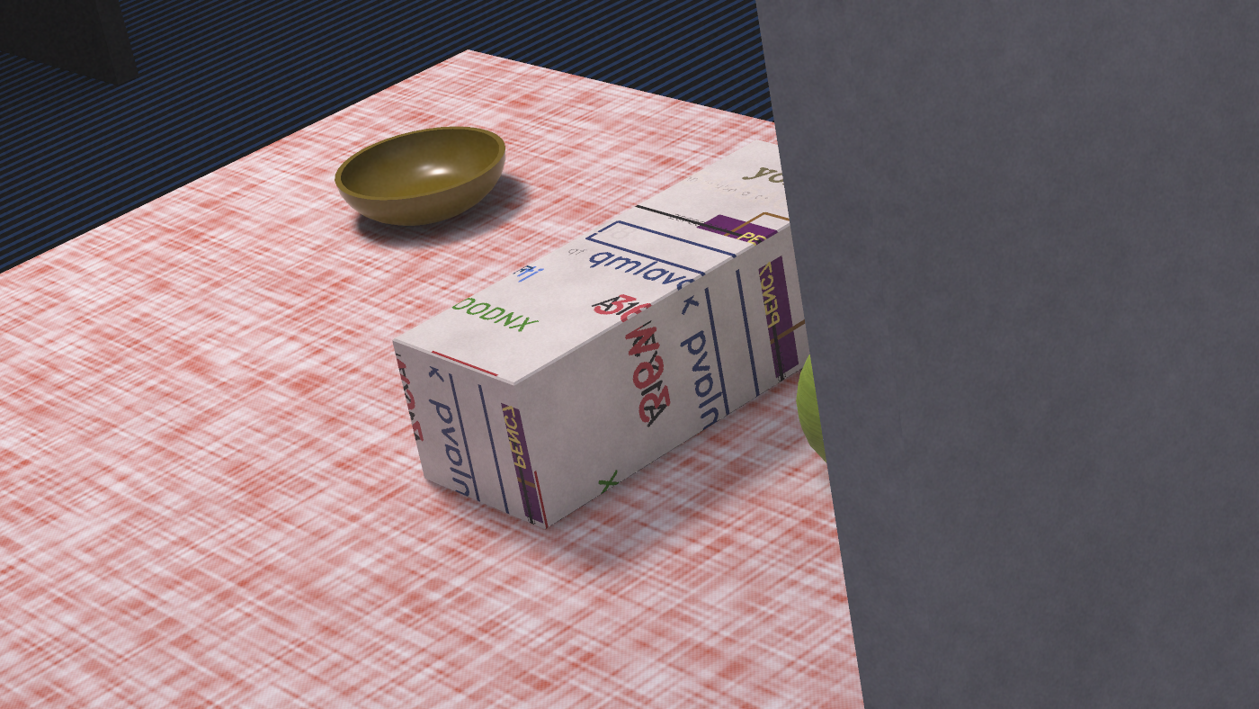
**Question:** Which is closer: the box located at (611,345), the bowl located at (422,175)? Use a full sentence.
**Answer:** Out of the box located at (611,345) and the bowl located at (422,175), closest to the camera is the box.

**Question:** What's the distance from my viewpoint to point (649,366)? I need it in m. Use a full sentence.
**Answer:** Relative to the camera, point (649,366) sits at a depth of 1.01 m.

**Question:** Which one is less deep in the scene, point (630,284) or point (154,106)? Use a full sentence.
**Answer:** Of the two, point (630,284) and point (154,106), the one nearest the camera is point (630,284).

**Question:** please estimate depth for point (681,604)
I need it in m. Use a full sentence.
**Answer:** The camera sees point (681,604) at a depth of 0.93 m.

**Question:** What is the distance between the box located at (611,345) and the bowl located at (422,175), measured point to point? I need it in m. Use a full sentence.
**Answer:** As the crow flies, the box located at (611,345) to the bowl located at (422,175) is 0.33 m.

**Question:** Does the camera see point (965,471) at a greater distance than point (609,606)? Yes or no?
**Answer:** no

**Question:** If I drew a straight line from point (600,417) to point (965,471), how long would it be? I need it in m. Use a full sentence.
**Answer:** Taking depth into account, point (600,417) and point (965,471) are 0.53 m apart.

